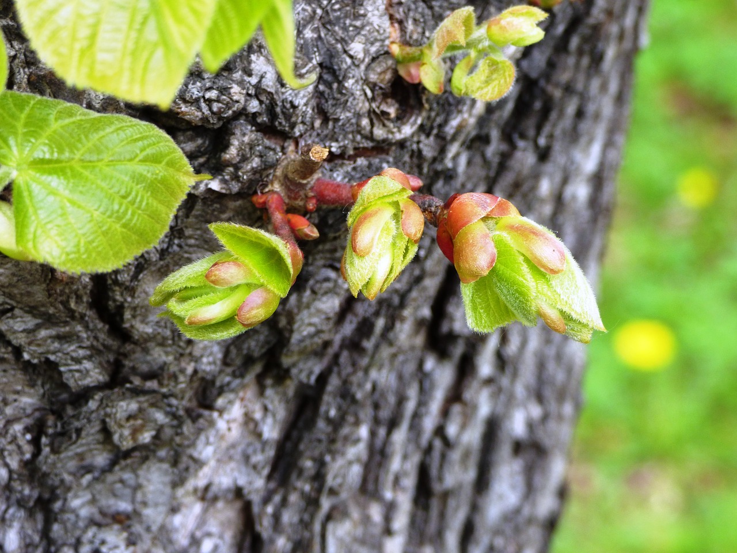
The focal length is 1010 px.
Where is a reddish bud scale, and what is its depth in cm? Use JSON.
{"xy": [534, 243], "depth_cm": 17.1}
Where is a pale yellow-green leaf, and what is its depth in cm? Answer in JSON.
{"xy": [258, 253], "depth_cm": 17.6}
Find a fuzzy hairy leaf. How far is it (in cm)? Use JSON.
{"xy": [513, 281], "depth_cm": 17.4}
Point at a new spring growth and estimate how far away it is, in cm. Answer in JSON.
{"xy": [513, 269], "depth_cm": 17.4}
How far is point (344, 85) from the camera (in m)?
0.198
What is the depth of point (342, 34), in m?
0.197
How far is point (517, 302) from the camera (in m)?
0.177
